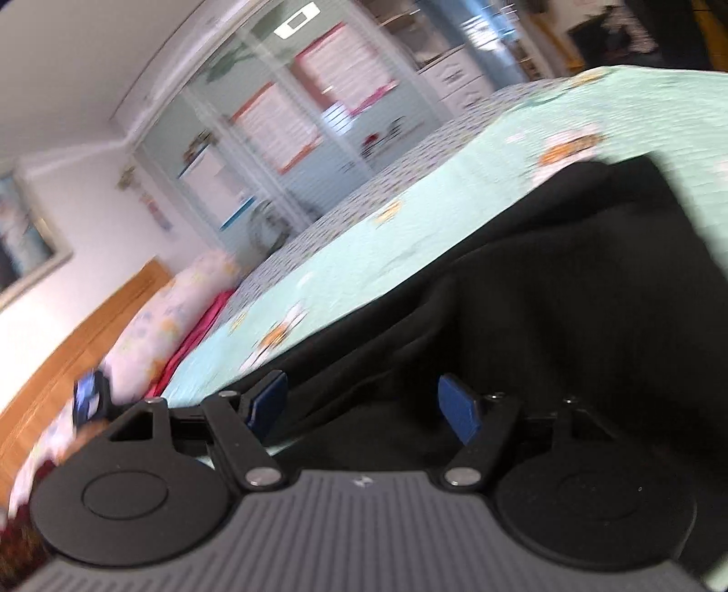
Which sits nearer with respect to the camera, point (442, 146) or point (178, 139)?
point (442, 146)

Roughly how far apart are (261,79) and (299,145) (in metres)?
0.591

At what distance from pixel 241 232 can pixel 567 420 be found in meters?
2.757

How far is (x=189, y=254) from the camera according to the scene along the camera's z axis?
91.59 inches

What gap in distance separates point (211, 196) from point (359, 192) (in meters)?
1.631

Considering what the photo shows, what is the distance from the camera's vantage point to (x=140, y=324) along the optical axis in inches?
46.53

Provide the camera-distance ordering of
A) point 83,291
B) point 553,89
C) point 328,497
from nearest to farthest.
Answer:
point 328,497
point 553,89
point 83,291

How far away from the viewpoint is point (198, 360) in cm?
98.8

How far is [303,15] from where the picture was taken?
5.504 ft

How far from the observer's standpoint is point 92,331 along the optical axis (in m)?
1.288

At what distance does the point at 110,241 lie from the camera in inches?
67.84

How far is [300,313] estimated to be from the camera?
0.593 m

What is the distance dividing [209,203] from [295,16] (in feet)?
5.228

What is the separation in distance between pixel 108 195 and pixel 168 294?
1254 millimetres

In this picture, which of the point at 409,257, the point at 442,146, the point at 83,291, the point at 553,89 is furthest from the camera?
the point at 83,291

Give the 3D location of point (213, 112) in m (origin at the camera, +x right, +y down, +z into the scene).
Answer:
(-1.157, -1.402, 2.070)

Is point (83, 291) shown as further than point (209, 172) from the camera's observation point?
No

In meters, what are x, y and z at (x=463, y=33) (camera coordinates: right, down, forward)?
(0.668, -1.866, 1.772)

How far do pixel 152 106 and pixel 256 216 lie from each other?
134.4cm

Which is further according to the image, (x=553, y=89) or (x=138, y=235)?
(x=138, y=235)

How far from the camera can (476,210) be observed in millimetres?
419

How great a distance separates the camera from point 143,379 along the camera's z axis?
40.89 inches

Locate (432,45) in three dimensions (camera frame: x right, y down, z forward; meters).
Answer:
(0.451, -1.798, 1.874)
